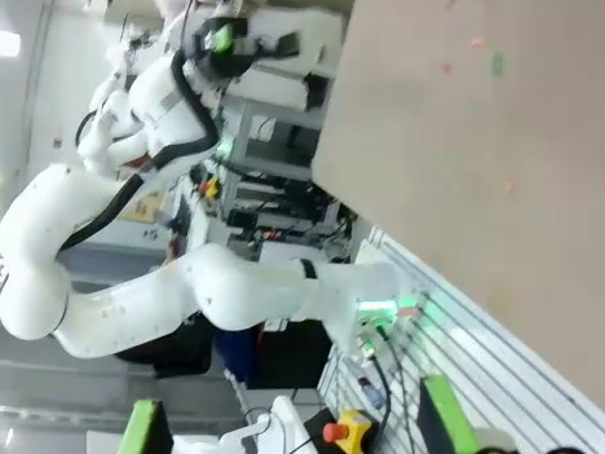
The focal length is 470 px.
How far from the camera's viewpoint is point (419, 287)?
766 mm

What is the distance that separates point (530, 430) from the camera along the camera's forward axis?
512 mm

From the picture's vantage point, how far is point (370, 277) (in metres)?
0.81

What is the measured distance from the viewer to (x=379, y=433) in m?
0.79

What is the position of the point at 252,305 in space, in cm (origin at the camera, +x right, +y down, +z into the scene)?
(-7.6, 12.1, 71.7)

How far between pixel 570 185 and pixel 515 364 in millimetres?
240

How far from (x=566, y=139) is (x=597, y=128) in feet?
0.15

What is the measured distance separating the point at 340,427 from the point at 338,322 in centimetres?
21.6

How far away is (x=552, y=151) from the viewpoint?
48.7 cm

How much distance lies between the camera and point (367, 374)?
0.87 metres

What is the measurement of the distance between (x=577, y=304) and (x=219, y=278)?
0.50 m

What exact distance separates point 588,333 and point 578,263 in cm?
7.4

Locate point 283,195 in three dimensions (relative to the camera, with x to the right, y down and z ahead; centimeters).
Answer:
(-8.3, -14.0, 211.4)

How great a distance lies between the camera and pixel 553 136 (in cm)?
48.7

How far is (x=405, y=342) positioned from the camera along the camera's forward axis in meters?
0.78

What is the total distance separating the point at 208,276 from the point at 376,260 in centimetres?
33.5

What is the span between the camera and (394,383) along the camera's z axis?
790mm

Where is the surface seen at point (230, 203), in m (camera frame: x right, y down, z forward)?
(-0.314, -0.104, 2.054)
